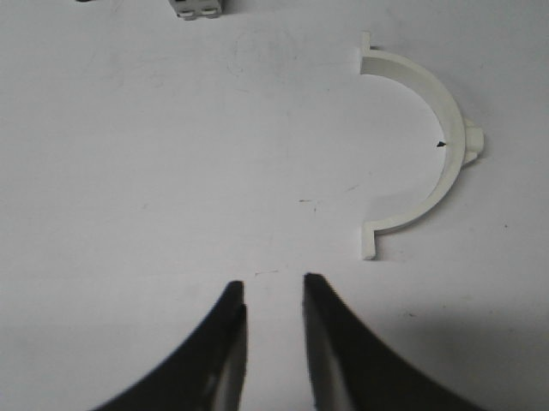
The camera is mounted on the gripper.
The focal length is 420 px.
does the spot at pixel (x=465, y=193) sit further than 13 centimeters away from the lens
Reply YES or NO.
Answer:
YES
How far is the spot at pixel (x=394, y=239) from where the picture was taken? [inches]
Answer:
10.5
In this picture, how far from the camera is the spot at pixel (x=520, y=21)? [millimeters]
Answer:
297
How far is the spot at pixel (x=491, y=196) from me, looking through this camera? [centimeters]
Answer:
26.7
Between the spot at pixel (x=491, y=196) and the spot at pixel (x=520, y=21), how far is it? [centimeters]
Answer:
13.0
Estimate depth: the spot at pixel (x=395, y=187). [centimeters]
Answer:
27.5
